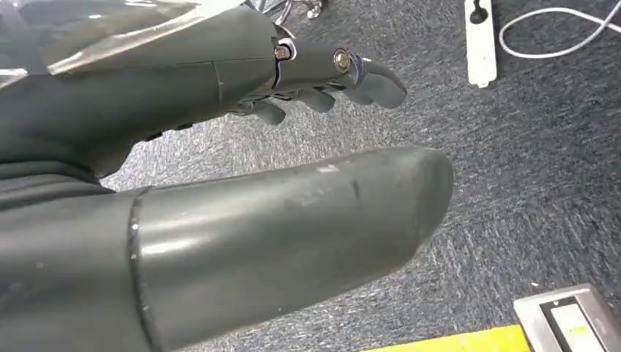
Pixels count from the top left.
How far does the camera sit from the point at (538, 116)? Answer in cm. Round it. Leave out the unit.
55
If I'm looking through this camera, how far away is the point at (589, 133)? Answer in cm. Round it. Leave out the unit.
51
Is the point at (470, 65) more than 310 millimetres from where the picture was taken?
Yes.
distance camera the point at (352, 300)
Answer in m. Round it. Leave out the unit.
0.58
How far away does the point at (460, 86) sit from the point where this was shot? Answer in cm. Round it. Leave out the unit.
63
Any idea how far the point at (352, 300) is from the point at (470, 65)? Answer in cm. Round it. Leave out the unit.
51
